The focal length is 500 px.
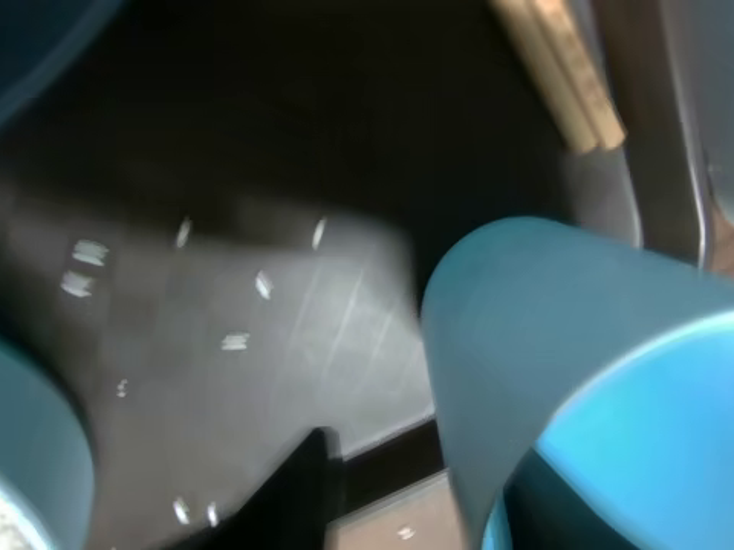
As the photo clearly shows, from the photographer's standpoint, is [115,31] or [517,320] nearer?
[517,320]

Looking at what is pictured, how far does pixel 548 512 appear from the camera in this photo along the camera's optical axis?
60 mm

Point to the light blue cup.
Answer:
(639, 381)

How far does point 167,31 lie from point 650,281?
114 millimetres

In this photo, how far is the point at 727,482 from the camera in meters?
0.093

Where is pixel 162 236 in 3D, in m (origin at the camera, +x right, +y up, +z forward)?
(-0.052, 0.010, 0.133)

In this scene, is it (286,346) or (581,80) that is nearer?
(581,80)

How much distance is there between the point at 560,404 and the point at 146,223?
0.111 meters

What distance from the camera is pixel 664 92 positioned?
0.408 ft

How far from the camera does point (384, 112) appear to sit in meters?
0.127

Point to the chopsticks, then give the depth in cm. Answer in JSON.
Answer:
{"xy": [571, 77], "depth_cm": 12.5}

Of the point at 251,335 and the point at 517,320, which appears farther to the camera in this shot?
the point at 251,335

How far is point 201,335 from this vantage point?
5.68 inches

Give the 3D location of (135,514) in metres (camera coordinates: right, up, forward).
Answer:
(-0.074, -0.077, 0.165)

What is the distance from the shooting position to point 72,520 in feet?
0.401

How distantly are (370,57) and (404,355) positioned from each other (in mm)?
85

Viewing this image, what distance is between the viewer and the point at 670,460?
10.2 cm

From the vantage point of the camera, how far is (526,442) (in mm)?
65
